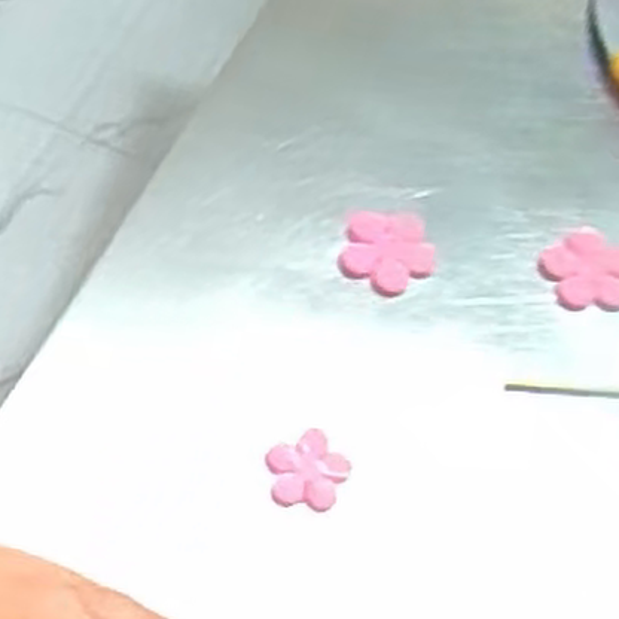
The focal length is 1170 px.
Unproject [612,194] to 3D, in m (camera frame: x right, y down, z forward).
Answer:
(0.117, -0.044, 0.458)

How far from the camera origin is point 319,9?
0.531m

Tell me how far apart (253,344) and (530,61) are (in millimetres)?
174

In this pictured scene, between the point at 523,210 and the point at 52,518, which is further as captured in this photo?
the point at 523,210

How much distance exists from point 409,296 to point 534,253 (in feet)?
0.172

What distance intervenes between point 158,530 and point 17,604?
0.094 meters

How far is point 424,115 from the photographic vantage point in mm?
473

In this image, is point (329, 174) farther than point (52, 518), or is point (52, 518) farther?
point (329, 174)

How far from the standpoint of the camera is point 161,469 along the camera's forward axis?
41.0cm

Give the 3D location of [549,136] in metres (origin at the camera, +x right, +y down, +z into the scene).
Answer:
(0.096, -0.069, 0.472)

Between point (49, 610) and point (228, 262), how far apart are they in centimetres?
15.1

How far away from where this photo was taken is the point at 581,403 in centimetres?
41.3

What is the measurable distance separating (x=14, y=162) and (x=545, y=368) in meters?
1.115

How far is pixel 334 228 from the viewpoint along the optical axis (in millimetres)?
436

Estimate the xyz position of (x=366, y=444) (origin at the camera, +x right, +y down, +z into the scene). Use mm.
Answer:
(20, 48, 416)

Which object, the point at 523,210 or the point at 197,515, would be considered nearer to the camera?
the point at 197,515

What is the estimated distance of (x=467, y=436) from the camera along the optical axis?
16.35 inches

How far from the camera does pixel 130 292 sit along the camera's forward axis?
1.371 feet

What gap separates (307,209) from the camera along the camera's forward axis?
43.9 centimetres

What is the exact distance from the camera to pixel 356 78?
483mm

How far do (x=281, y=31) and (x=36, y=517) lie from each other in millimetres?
234
